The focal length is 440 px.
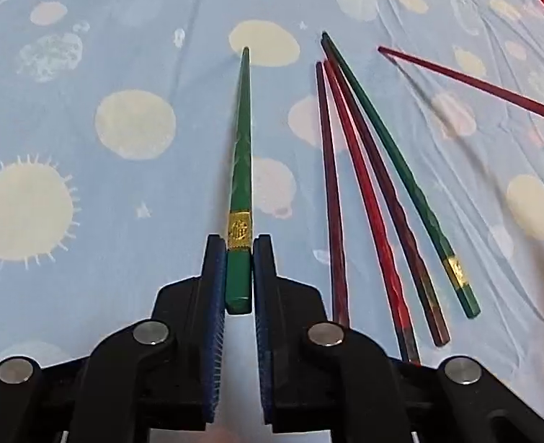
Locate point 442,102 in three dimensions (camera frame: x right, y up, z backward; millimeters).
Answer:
(134, 87, -319)

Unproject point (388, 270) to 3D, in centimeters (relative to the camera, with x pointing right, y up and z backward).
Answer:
(6.4, -2.9, -24.0)

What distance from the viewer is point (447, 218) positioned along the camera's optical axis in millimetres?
269

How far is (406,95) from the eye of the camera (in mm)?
314

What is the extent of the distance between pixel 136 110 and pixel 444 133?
21.6 cm

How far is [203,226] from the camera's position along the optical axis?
0.766 ft

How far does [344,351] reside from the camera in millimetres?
77

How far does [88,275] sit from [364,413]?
179mm

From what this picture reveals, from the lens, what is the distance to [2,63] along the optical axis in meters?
0.251

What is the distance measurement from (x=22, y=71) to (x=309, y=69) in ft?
0.670

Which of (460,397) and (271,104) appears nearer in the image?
(460,397)

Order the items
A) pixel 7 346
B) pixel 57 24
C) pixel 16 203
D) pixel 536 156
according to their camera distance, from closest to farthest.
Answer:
pixel 7 346 < pixel 16 203 < pixel 57 24 < pixel 536 156

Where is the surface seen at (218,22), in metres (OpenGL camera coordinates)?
(-0.040, 0.151, -0.312)

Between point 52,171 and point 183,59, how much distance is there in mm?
121

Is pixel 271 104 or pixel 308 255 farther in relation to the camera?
pixel 271 104

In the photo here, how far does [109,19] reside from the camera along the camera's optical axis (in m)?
0.290

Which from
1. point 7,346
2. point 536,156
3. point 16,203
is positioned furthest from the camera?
point 536,156

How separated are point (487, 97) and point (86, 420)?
0.375 meters

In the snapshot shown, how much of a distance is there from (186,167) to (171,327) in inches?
6.93

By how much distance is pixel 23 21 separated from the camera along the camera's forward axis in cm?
27.2

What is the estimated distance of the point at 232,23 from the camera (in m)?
0.314

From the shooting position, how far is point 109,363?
0.227 feet
